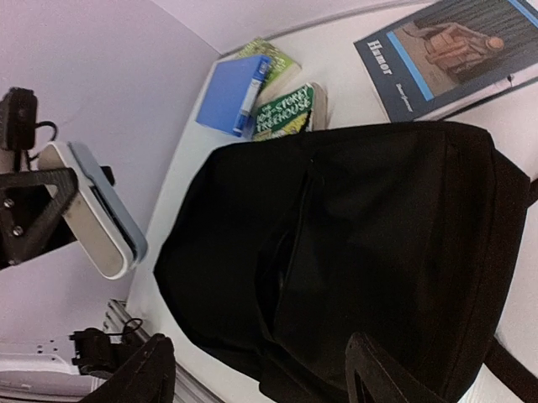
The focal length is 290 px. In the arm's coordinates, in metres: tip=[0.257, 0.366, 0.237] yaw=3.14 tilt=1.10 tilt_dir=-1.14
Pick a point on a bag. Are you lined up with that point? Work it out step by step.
Bag: at (376, 232)
Going straight down, the gripper lands at: (383, 334)
Gap right in the picture ≈ 0.002 m
Gap up in the picture ≈ 0.083 m
Picture right, in the arm's axes = (cos(yaw), sin(yaw)) = (cos(3.14), sin(3.14)) = (-1.000, 0.002)
Picture up, in the arm's axes = (-sin(yaw), cos(yaw)) = (-0.002, -1.000)
Move = gap right * picture right + gap up * picture up = 0.002 * (-1.000, 0.002) + 0.083 * (-0.002, -1.000) = (-0.002, -0.083) m
Goal = tip + move = (0.257, 0.366) + (-0.002, -0.083) = (0.255, 0.283) m
Distance to move = sqrt((-0.002)^2 + (-0.083)^2) = 0.083 m
Lined up (within 0.02 m)? 0.083 >= 0.02, so no
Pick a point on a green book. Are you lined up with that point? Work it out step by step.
Green book: at (282, 117)
Going straight down, the gripper lands at: (383, 334)
Gap right in the picture ≈ -0.123 m
Gap up in the picture ≈ 0.327 m
Picture right, in the arm's axes = (cos(yaw), sin(yaw)) = (cos(3.14), sin(3.14)) = (-1.000, 0.002)
Picture up, in the arm's axes = (-sin(yaw), cos(yaw)) = (-0.002, -1.000)
Move = gap right * picture right + gap up * picture up = -0.123 * (-1.000, 0.002) + 0.327 * (-0.002, -1.000) = (0.122, -0.327) m
Goal = tip + move = (0.257, 0.366) + (0.122, -0.327) = (0.379, 0.039) m
Distance to move = sqrt(0.122^2 + (-0.327)^2) = 0.349 m
Lined up (within 0.02 m)? 0.349 >= 0.02, so no
